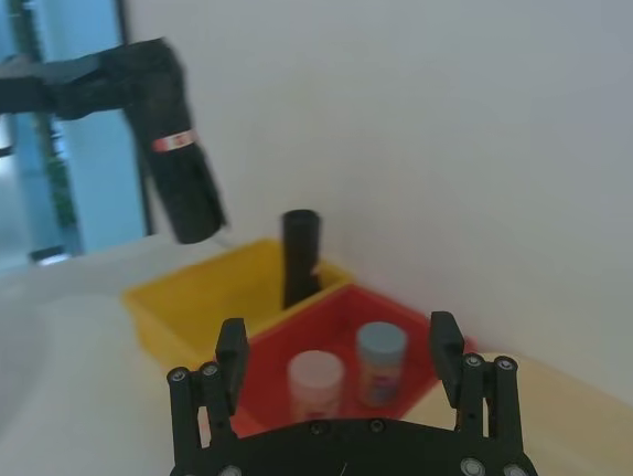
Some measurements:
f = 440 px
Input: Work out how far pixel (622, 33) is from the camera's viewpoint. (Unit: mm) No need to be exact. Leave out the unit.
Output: 311
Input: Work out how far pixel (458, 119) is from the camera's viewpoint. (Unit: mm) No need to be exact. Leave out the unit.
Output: 424
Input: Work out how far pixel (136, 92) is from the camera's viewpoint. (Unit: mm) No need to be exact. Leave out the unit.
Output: 330
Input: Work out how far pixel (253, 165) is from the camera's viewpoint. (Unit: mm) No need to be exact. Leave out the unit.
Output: 672
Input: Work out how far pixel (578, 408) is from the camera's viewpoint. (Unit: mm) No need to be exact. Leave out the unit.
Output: 392
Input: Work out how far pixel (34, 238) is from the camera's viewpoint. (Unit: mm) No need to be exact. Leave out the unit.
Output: 2079
